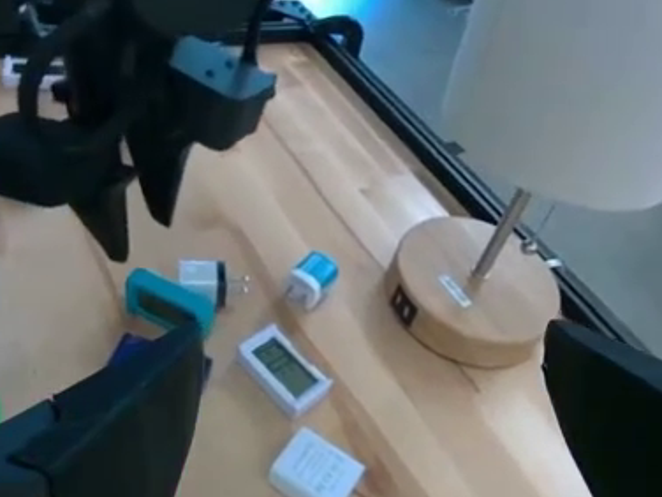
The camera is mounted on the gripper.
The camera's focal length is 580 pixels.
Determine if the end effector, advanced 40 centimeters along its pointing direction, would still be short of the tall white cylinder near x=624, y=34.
no
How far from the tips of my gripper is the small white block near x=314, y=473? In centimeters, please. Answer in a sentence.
Measured at the fingertips, my distance to the small white block near x=314, y=473 is 25 centimeters.
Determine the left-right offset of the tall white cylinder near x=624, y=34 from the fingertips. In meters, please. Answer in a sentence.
Lining my fingers up with the tall white cylinder near x=624, y=34 takes a sideways move of 0.12 meters to the right.
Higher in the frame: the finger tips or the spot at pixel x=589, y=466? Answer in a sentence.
In the frame, the finger tips appear higher than the spot at pixel x=589, y=466.
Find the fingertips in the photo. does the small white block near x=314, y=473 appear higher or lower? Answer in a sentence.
The small white block near x=314, y=473 is lower in the photo.
